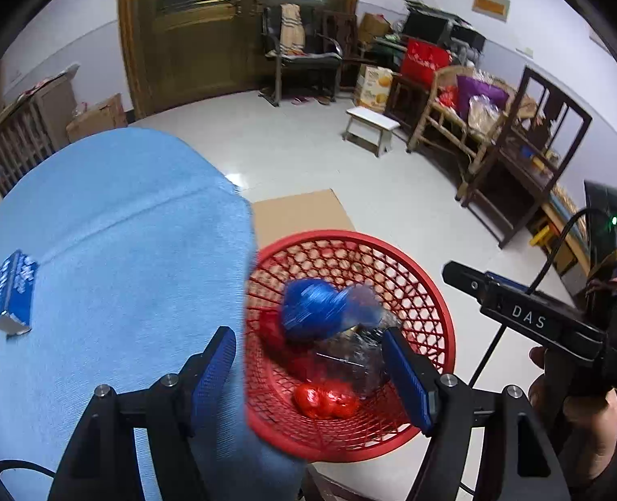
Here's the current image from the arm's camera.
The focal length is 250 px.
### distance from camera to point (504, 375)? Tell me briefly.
Its depth is about 68.4 cm.

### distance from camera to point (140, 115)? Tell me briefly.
Its depth is about 171.1 cm.

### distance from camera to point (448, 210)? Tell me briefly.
Its depth is about 121.4 cm.

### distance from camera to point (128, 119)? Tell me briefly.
Its depth is about 166.8 cm.

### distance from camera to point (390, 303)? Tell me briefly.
Its depth is about 30.6 cm.

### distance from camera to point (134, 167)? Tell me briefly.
Its depth is about 27.0 cm.

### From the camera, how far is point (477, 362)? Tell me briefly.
I'd estimate 71.5 cm.

